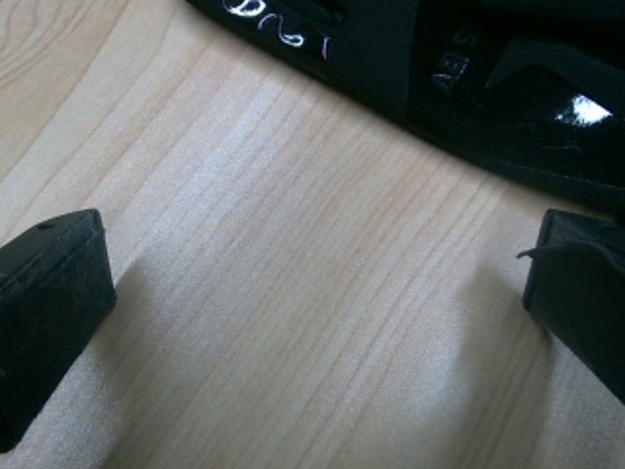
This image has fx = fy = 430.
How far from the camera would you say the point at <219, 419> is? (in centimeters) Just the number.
8.6
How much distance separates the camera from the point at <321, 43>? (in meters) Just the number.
0.114
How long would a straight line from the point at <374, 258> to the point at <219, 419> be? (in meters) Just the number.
0.049
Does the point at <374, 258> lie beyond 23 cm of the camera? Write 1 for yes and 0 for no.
0
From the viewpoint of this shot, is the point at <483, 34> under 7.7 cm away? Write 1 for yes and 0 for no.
0
